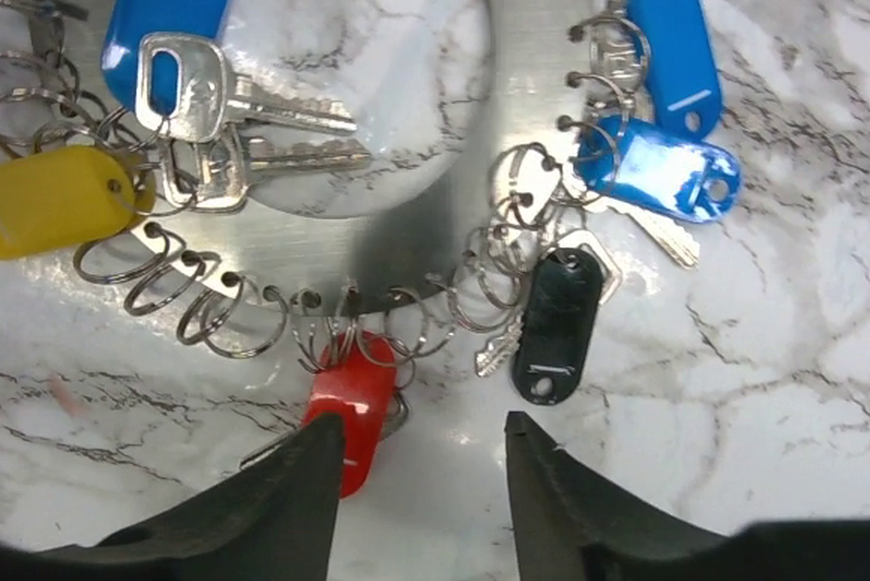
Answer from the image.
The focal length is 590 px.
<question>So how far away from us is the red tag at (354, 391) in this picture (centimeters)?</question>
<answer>Roughly 16.5 centimeters from the viewpoint.</answer>
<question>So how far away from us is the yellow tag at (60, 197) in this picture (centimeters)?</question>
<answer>Roughly 13.9 centimeters from the viewpoint.</answer>
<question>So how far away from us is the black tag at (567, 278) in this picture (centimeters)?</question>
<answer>Roughly 17.4 centimeters from the viewpoint.</answer>
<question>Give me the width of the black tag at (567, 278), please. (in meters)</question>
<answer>Looks like 0.022 meters.</answer>
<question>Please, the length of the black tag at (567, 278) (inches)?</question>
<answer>Maybe 1.9 inches.</answer>
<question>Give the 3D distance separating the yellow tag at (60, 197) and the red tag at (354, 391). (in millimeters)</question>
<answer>Close to 86 millimeters.</answer>
